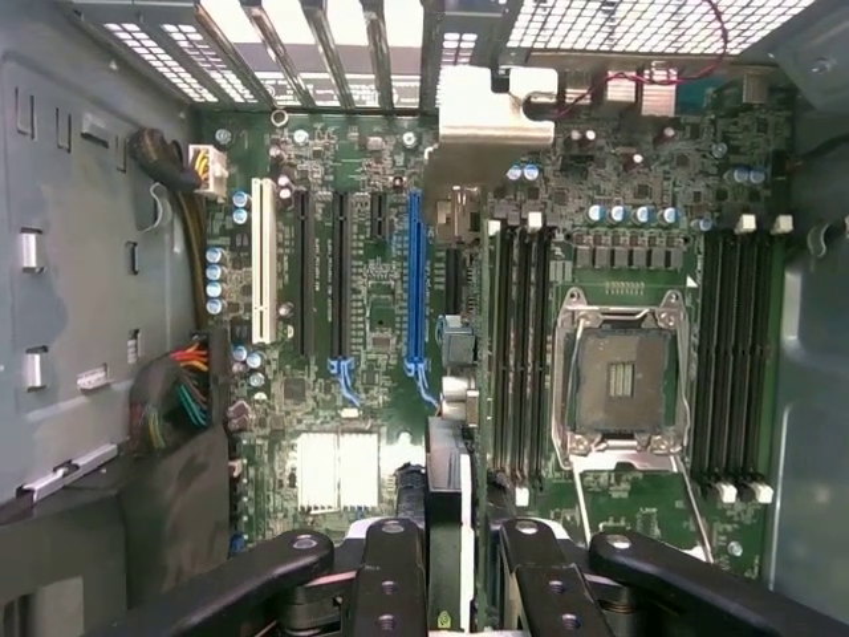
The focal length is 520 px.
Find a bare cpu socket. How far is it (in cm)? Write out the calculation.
Pixel: (621, 377)
Edges: (624, 331), (624, 433)
Apparent size = 433 - 331 = 102 px
Real size ≈ 5.8 cm
Depth = focal length * real size / apparent size = 520 * 5.8 / 102 = 29.6 cm
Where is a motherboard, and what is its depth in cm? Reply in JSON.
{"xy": [358, 386], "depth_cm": 29.1}
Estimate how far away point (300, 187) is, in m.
0.28
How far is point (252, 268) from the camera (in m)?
0.28
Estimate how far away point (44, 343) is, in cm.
17.3
